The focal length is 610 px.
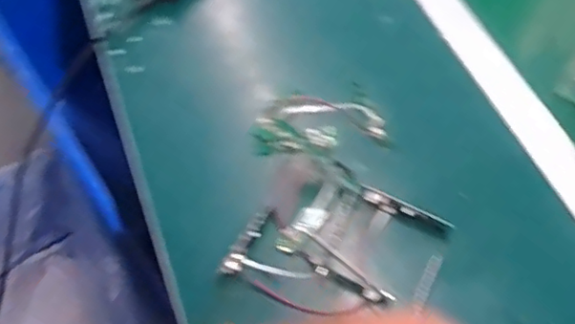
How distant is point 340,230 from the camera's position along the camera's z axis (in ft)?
1.735

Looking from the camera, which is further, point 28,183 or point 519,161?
point 28,183

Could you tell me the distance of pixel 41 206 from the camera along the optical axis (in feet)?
3.819

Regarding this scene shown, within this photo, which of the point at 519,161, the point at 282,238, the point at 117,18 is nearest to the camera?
the point at 282,238

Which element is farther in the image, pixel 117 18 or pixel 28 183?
pixel 28 183

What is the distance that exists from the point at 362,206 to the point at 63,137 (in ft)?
2.525

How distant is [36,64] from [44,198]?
10.06 inches

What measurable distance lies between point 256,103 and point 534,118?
0.288 m

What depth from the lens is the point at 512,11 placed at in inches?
48.88

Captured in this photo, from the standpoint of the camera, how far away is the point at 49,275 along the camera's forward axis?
1.231 metres

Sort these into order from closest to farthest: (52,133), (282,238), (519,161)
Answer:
1. (282,238)
2. (519,161)
3. (52,133)

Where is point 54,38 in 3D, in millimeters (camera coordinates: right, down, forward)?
(-415, -220, 1081)

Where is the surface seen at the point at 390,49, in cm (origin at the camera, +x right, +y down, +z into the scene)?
(11.4, -12.5, 67.5)

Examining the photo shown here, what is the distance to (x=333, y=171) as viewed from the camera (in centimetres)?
54.3

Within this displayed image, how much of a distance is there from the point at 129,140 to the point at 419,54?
0.321 meters

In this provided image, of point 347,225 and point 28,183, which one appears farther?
point 28,183

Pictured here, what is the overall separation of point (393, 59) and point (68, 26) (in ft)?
2.208

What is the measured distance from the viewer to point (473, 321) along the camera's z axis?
0.489m

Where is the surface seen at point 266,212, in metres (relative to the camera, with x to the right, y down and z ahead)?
(-0.018, 0.044, 0.529)

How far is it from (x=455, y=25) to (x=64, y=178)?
791mm

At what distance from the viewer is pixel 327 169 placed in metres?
0.544

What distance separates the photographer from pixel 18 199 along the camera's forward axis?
45.59 inches

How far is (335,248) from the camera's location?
52.5 cm
